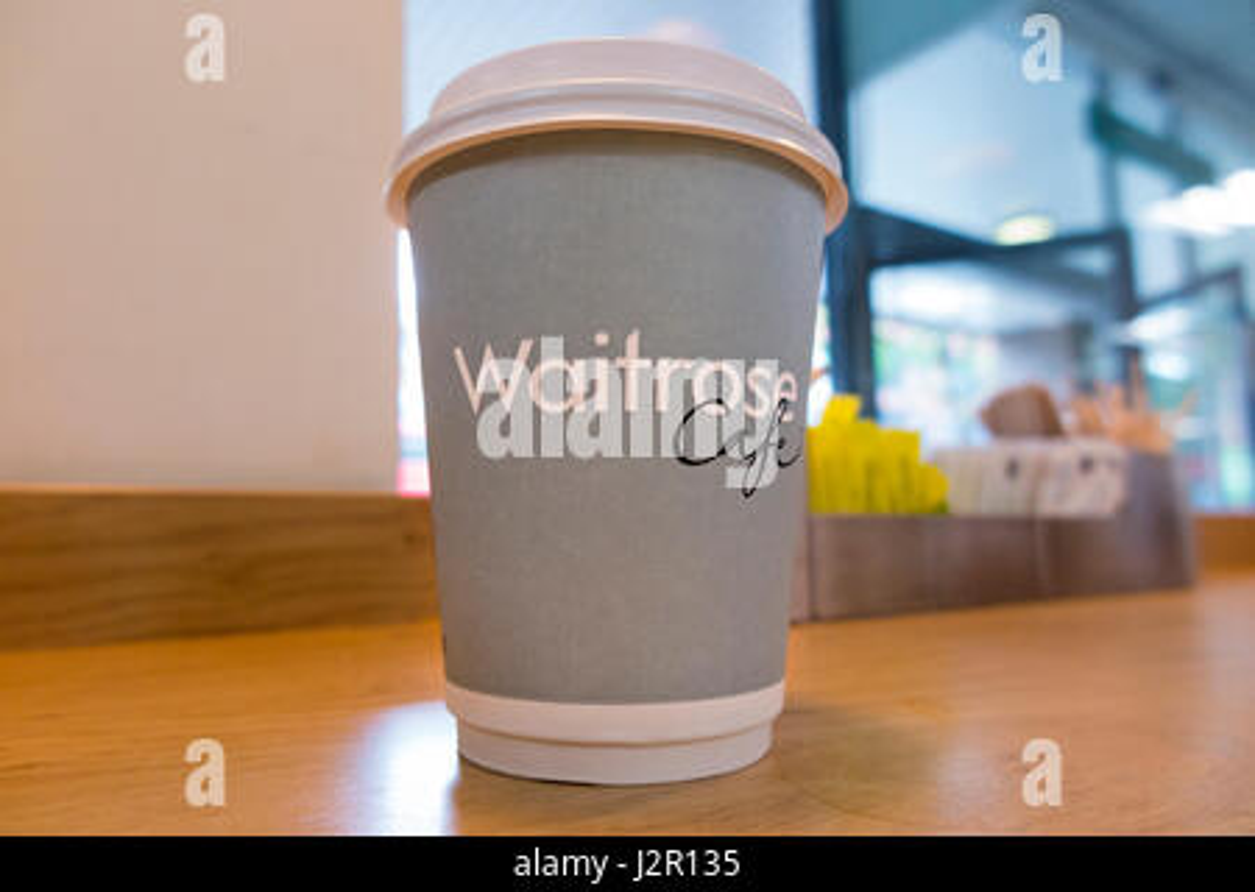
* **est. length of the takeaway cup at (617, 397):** 5.6 inches
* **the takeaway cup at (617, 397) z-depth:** 8.7 inches
